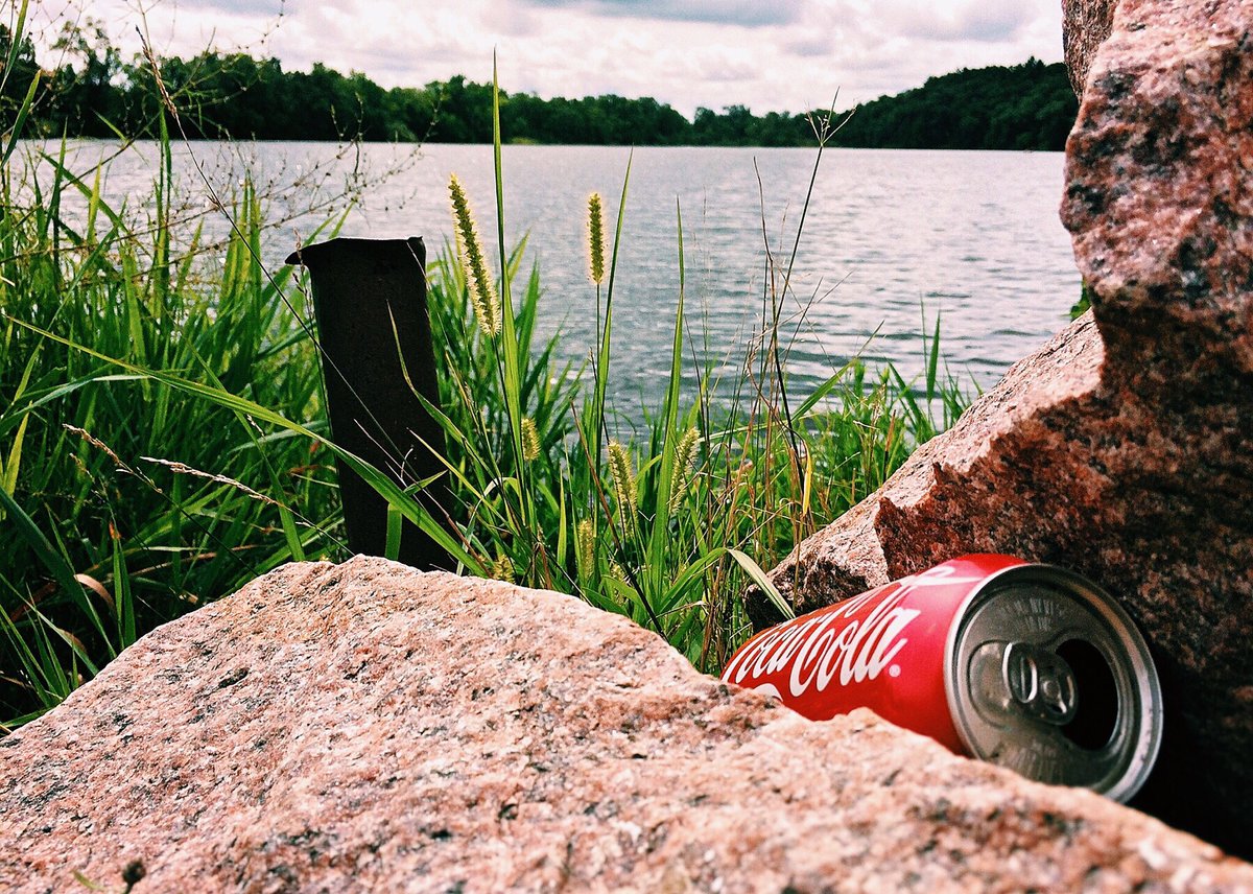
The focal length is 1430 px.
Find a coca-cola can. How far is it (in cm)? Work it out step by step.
Pixel: (982, 667)
Edges: (748, 641), (1158, 698)
Apparent span = √((1158 - 748)² + (698 - 641)²) = 414 px
Real span ≈ 10.5 cm
Depth = focal length × real span / apparent span = 1430 × 10.5 / 414 = 36.3 cm
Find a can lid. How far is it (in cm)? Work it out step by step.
Pixel: (1055, 682)
Edges: (975, 592), (1142, 782)
Apparent span = √((1142 - 975)² + (782 - 592)²) = 253 px
Real span ≈ 6.4 cm
Depth = focal length × real span / apparent span = 1430 × 6.4 / 253 = 36.2 cm
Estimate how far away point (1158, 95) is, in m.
0.376
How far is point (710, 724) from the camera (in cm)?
34.9
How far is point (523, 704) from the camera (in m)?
0.364
